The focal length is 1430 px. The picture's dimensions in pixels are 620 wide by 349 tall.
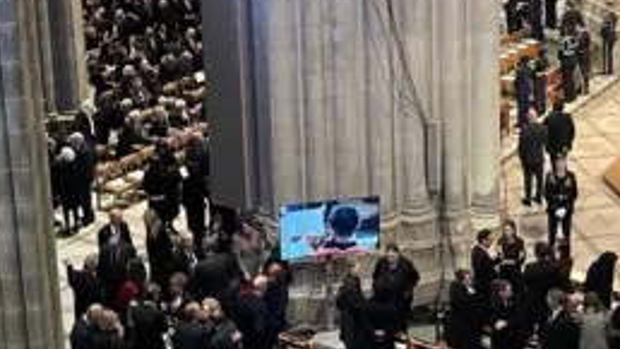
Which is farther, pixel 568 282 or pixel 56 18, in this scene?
pixel 56 18

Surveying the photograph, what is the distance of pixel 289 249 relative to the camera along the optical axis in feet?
46.5

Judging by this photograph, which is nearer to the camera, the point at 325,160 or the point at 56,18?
the point at 325,160

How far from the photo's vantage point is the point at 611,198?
739 inches

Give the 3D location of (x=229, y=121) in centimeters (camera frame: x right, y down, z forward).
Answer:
(-85, -56, 1519)

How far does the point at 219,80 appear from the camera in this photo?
49.9 ft

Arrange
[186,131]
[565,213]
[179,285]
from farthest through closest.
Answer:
[186,131] → [565,213] → [179,285]

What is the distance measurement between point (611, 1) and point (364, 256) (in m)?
11.0

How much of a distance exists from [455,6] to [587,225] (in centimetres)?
426

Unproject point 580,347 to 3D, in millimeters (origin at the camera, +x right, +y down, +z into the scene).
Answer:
(2329, 1491, 12260)

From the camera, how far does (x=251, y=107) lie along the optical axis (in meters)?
15.2

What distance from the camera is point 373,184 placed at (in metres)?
15.3

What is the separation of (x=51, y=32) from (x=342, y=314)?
28.8ft

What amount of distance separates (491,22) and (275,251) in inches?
133

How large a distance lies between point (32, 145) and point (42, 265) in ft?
2.95

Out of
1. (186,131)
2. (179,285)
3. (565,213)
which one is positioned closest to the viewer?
(179,285)

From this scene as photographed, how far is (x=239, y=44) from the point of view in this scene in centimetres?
1499

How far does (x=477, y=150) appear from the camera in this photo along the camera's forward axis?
1561 centimetres

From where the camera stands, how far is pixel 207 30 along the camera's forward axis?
15142 millimetres

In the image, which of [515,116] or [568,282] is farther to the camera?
[515,116]

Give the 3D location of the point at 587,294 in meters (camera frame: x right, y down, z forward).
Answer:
(2.41, 1.05, 12.36)

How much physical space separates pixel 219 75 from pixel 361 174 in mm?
1832

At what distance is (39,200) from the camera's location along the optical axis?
34.0 feet
